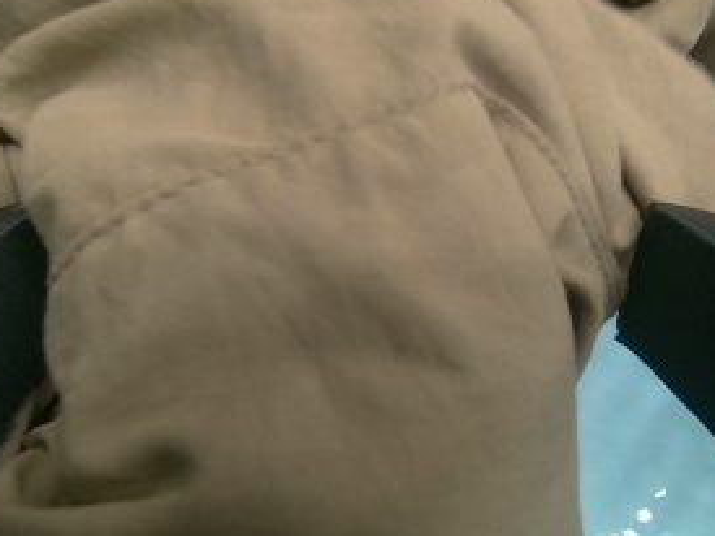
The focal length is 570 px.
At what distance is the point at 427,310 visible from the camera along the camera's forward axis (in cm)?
5.6

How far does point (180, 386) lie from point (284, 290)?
0.046 ft

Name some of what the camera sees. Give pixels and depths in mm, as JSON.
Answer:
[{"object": "cloth", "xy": [313, 313], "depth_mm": 55}]

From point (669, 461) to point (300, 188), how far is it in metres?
0.164

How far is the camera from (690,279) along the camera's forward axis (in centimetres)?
8.0

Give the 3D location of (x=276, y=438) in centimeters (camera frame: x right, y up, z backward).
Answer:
(-0.8, -1.6, -5.3)

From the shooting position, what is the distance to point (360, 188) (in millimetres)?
57

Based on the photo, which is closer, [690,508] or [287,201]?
[287,201]

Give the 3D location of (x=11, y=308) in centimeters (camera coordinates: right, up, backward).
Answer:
(-4.6, -0.5, -7.0)

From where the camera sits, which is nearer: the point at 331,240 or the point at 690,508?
the point at 331,240

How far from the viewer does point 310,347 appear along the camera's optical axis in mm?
56

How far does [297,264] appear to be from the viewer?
0.055 m

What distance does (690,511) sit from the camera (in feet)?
0.564

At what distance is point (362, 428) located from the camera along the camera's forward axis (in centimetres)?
5.5

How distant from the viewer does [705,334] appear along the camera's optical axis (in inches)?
3.07

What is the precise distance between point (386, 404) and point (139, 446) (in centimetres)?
2.5

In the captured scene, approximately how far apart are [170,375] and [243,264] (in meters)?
0.013

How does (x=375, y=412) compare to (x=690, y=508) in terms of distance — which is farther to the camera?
(x=690, y=508)
